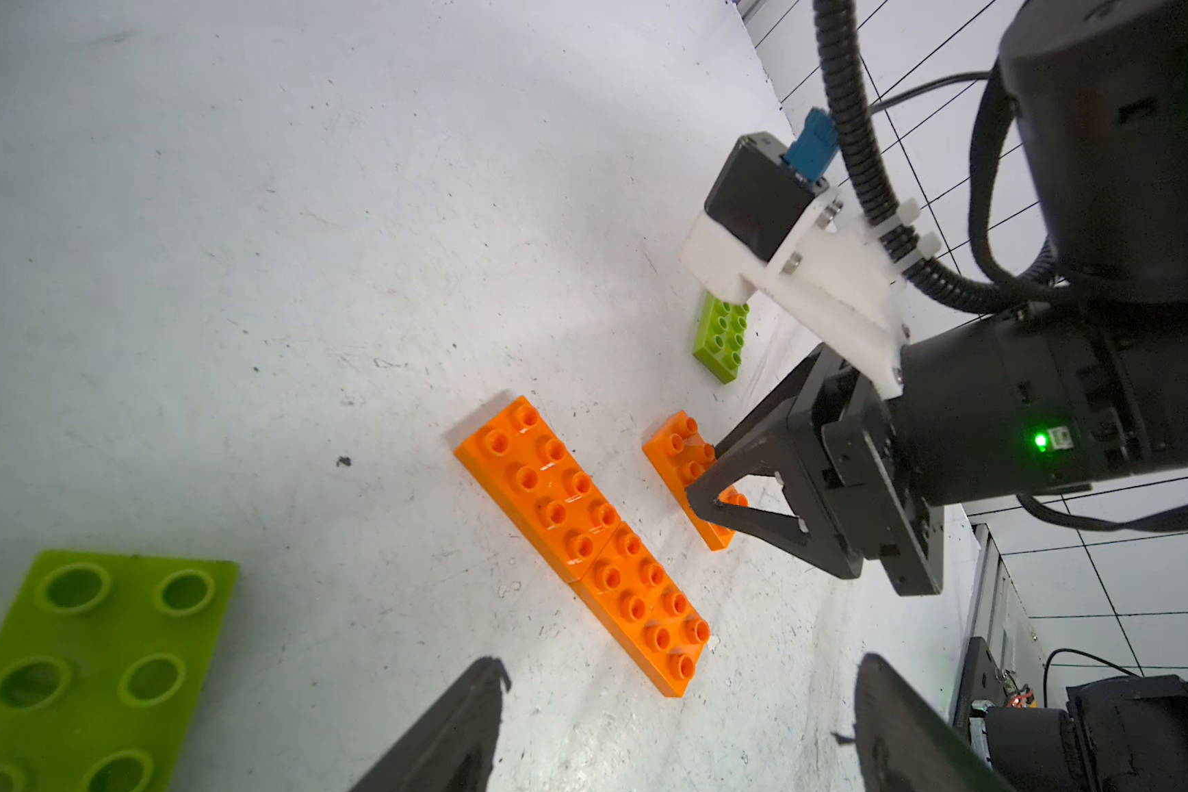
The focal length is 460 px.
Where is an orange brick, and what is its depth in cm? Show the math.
Pixel: (626, 589)
Endpoints: (598, 555), (695, 668)
Size in the image = √((695 - 598)² + (668 - 555)²) = 149 px
True size ≈ 6.0 cm
Depth = focal length · true size / size in the image = 460 · 6.0 / 149 = 18.5 cm
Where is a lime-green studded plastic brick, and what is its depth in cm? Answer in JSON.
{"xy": [722, 329], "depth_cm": 28.6}
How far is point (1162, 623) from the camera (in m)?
0.482
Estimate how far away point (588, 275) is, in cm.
24.0
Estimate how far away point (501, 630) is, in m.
0.154
